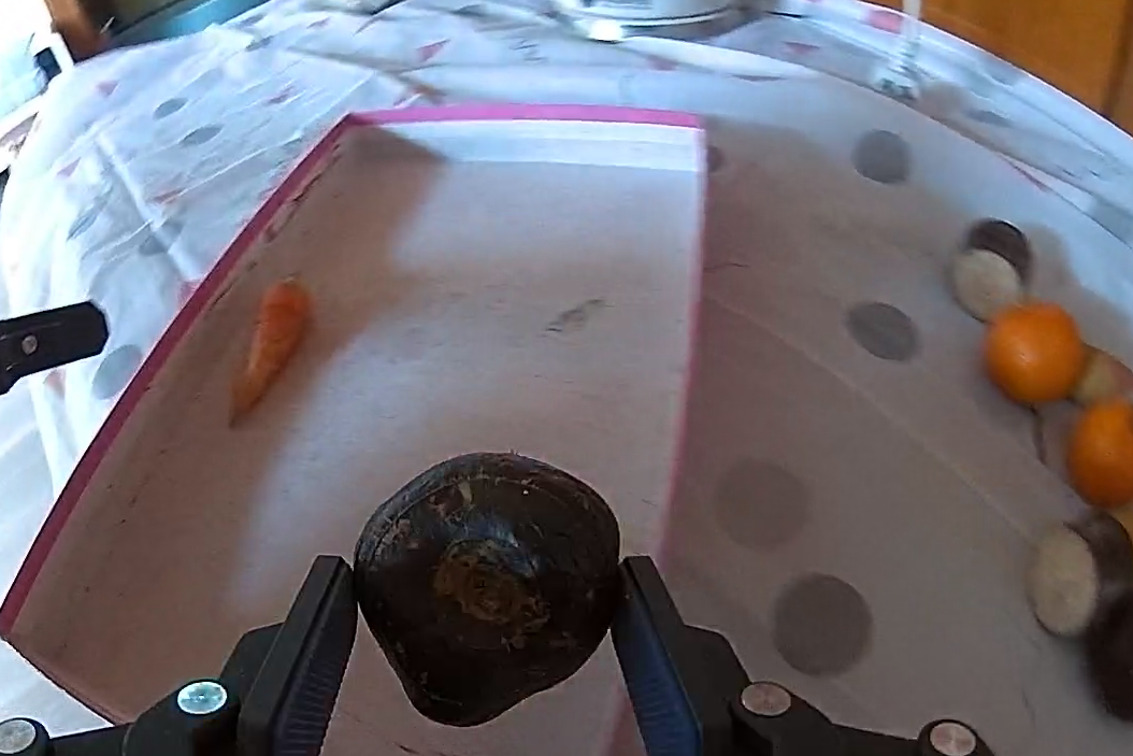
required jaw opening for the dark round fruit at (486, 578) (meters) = 0.05
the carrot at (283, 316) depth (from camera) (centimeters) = 25
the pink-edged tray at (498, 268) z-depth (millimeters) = 267
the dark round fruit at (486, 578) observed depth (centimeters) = 10
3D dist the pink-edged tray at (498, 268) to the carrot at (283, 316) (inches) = 3
